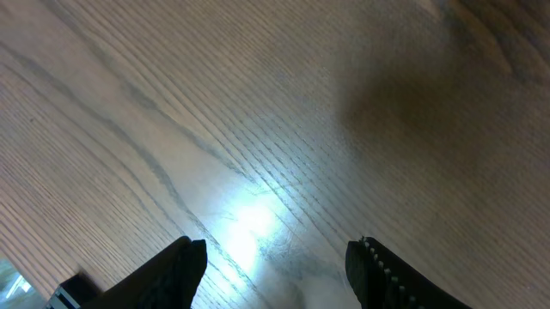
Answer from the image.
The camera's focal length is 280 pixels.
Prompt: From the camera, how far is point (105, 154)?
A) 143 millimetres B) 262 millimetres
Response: B) 262 millimetres

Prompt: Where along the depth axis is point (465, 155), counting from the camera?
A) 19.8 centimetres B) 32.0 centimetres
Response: A) 19.8 centimetres

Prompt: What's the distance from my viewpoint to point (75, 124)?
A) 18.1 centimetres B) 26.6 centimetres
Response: B) 26.6 centimetres

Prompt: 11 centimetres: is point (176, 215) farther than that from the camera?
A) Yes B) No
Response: A) Yes

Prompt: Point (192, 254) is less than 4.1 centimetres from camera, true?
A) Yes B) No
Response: B) No

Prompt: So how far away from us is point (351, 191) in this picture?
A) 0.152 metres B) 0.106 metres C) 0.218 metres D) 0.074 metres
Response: C) 0.218 metres

